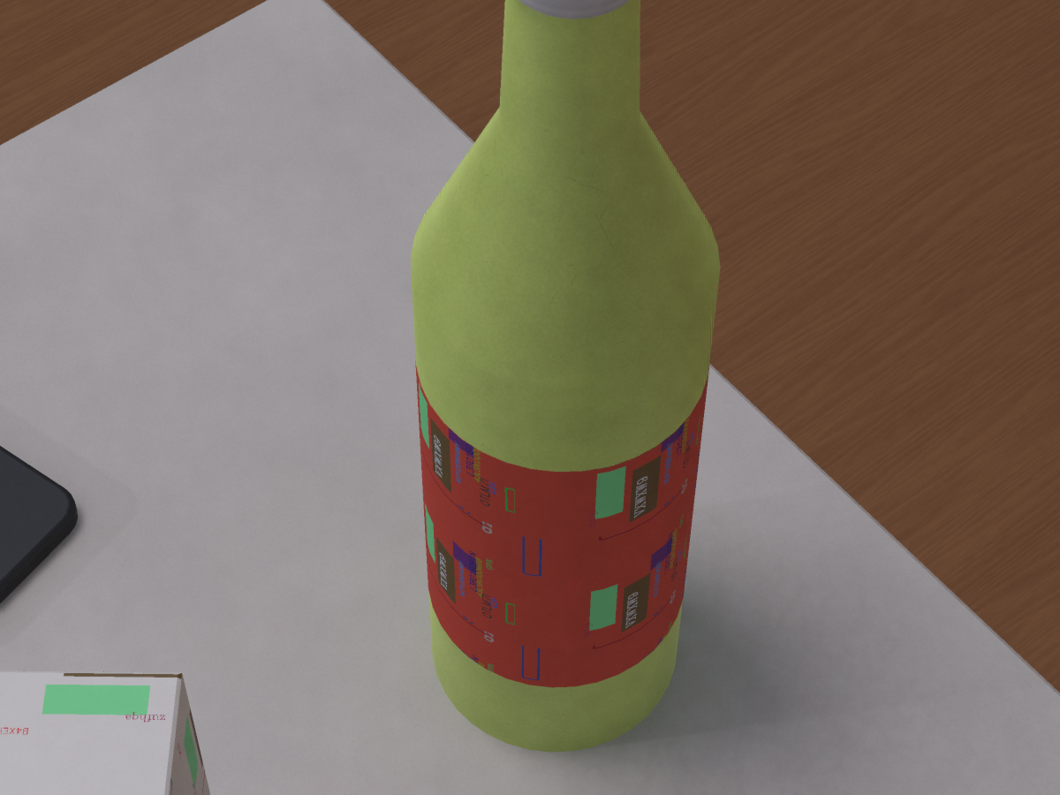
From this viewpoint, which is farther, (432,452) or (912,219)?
(912,219)

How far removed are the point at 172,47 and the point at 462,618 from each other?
1394mm

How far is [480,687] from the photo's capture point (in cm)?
68.8

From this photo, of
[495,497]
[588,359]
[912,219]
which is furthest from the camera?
[912,219]

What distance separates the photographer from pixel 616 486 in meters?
0.593

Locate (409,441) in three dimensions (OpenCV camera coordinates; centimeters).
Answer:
(-4.0, 1.4, 77.1)

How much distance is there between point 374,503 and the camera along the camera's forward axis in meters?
0.757

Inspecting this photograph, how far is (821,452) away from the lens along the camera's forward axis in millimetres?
1742

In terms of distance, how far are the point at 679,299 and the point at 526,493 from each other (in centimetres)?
7.0

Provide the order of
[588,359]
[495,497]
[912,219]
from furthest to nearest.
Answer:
[912,219]
[495,497]
[588,359]

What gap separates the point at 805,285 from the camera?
1835 millimetres

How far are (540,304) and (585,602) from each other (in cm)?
12.1

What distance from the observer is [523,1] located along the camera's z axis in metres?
0.490

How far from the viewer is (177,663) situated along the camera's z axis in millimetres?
722

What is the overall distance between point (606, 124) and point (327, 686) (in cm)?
26.2

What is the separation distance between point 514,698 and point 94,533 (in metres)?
0.156

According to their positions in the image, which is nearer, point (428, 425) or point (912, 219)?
point (428, 425)

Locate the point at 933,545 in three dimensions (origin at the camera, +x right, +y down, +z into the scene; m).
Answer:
(0.291, 0.107, 1.695)

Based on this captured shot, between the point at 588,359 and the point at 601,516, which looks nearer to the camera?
the point at 588,359

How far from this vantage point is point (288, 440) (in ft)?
2.530

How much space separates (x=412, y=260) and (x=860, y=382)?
123.7 cm

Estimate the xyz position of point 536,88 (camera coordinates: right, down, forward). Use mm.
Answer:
(1, -67, 508)

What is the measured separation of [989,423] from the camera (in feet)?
5.769
